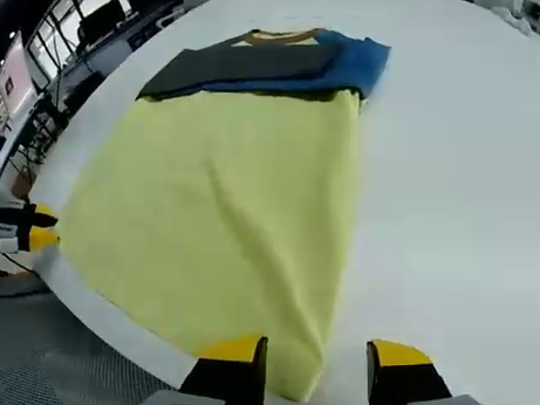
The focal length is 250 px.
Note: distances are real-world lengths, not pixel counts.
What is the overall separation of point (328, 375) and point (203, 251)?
118 millimetres

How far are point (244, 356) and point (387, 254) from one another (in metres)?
0.10

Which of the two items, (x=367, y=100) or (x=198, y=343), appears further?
(x=367, y=100)

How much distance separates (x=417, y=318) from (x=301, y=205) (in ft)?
0.35

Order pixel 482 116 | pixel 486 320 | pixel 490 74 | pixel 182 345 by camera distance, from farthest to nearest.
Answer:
pixel 490 74
pixel 482 116
pixel 182 345
pixel 486 320

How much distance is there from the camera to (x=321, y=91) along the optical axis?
22.0 cm

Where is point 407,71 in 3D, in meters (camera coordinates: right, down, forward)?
(0.152, -0.160, 0.228)

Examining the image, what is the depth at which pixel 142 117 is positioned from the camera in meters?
0.30

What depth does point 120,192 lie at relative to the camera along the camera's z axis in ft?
0.77

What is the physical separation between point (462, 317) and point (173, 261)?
203 mm

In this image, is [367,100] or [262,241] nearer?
[262,241]

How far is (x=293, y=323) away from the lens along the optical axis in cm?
12.9

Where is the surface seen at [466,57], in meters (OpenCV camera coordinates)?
(0.279, -0.234, 0.234)

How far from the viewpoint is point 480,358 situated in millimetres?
85

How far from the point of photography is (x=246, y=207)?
176 millimetres

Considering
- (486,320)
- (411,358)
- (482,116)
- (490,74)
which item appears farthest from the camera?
(490,74)

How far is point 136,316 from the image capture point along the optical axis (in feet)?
0.53

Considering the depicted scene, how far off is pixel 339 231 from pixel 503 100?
0.28 meters

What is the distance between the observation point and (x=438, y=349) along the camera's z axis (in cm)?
9.9

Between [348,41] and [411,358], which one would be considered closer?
[411,358]

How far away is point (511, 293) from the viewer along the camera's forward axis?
96 millimetres

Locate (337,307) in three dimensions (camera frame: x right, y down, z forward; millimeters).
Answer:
(38, 61, 129)

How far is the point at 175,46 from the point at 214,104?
37.2 centimetres
